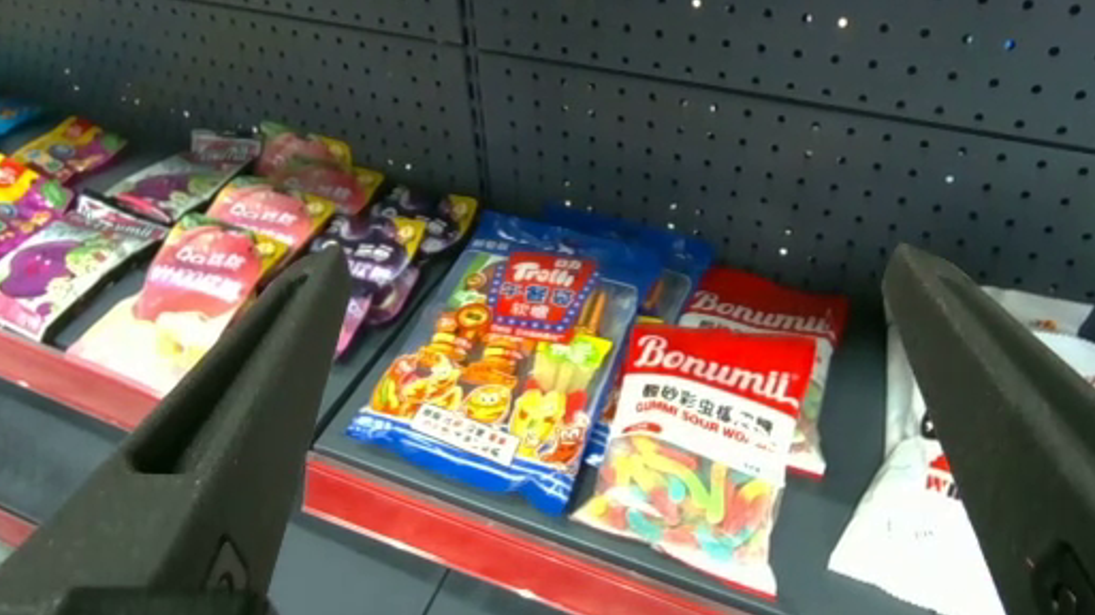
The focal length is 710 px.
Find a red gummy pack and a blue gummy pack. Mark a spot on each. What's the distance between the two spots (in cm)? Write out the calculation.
Red gummy pack: pixel (716, 383), depth ≈ 47.0 cm
Blue gummy pack: pixel (492, 387), depth ≈ 48.2 cm
Offset across the image ≈ 15.1 cm
Depth offset = 48.2 - 47.0 = 1.2 cm
Straight-line distance = √(offset across the image² + depth offset²) = √(15.1² + 1.2²) = 15.1 cm
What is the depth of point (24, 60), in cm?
83.2
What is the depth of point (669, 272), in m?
0.596
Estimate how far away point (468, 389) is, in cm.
48.3
